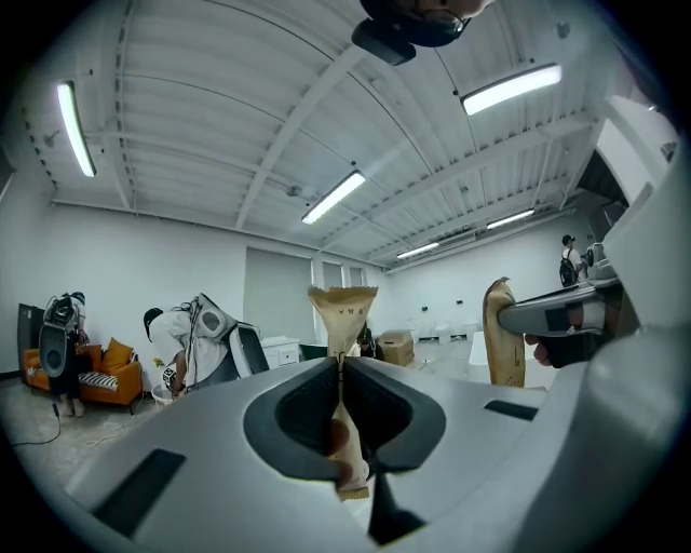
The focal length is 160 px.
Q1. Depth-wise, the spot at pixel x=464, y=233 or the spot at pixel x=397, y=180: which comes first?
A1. the spot at pixel x=397, y=180

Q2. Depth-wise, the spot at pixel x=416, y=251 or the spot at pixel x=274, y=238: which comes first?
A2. the spot at pixel x=274, y=238

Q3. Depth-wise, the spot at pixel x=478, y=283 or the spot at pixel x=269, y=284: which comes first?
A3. the spot at pixel x=269, y=284

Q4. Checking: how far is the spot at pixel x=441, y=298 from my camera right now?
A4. 14.1 ft

